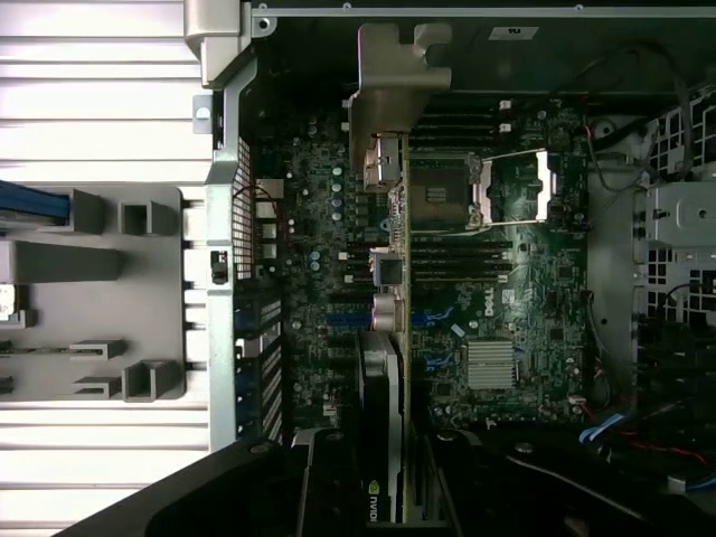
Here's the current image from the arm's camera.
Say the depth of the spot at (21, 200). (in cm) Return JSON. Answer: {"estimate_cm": 33.2}
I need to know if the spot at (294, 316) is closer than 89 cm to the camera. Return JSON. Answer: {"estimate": true}
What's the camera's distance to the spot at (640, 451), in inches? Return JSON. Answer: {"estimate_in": 14.4}
